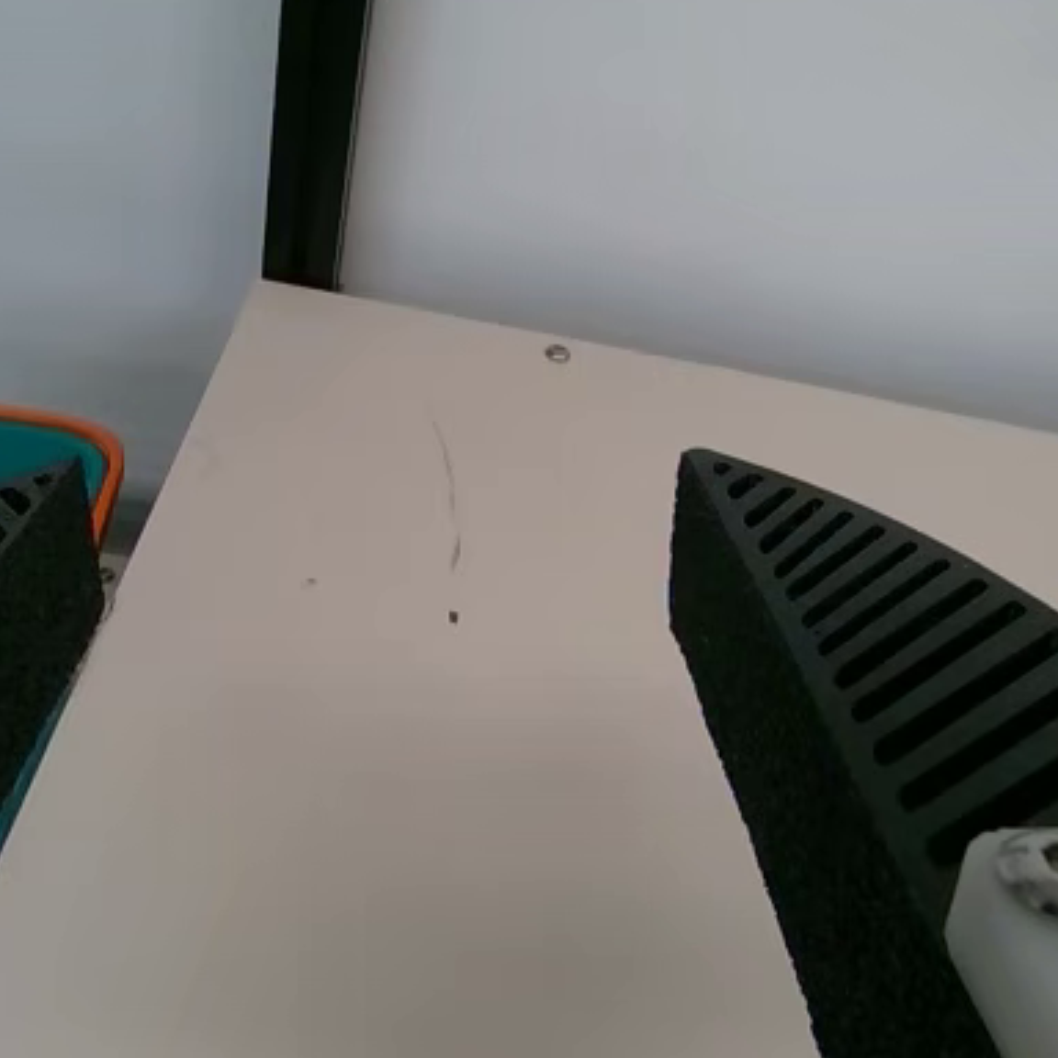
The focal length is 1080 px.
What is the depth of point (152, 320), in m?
0.673
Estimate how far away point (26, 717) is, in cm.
11.6
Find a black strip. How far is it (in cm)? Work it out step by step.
Location: (298, 172)
Edges: (279, 49), (361, 58)
Size in pixels = √((361 − 279)² + (58 − 49)²) = 82 px
Physical size ≈ 4.0 cm
Distance = focal length × physical size / size in pixels = 1080 × 4.0 / 82 = 52.7 cm
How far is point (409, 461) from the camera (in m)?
0.496
